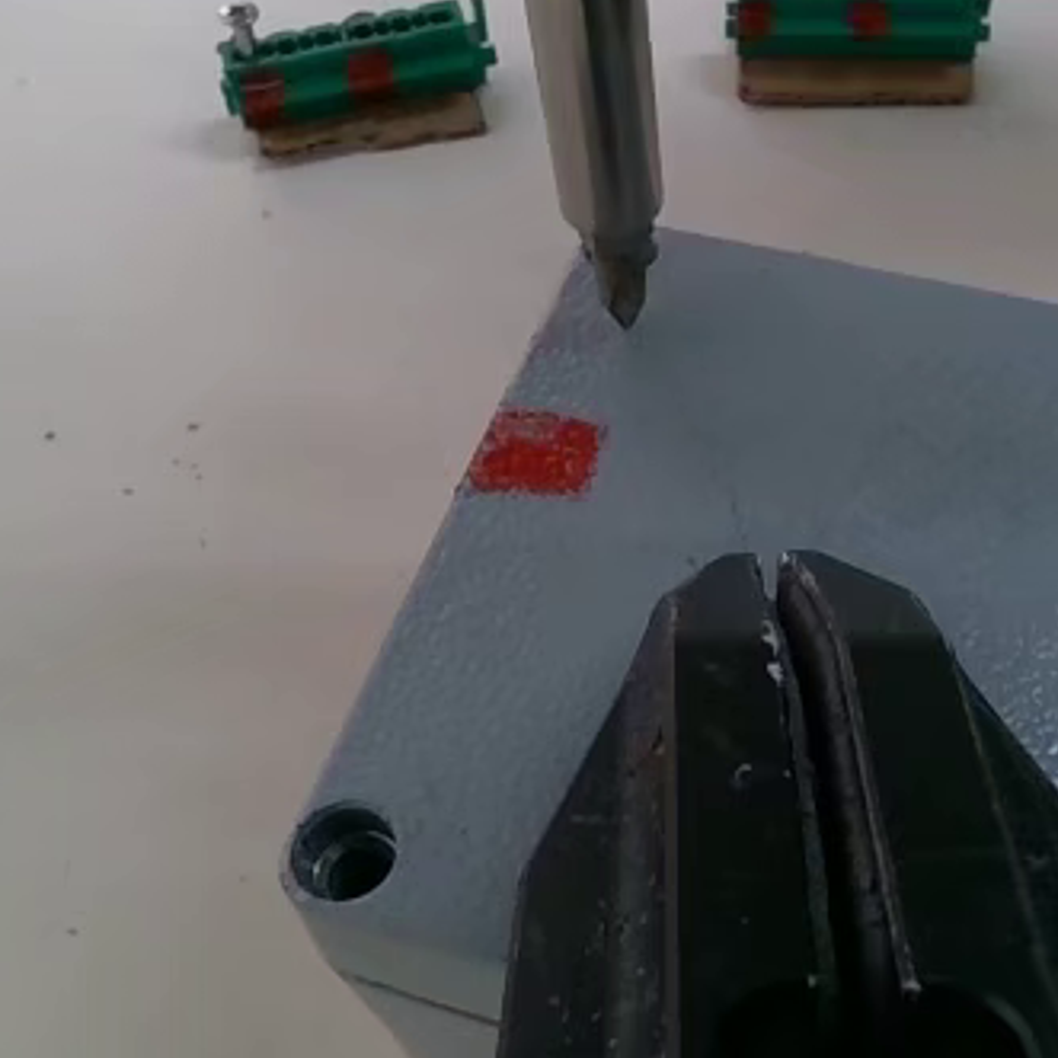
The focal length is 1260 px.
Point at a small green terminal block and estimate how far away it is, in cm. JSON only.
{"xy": [417, 52], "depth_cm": 21.6}
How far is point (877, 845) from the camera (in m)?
0.07
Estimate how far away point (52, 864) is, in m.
0.14
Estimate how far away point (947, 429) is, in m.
0.11
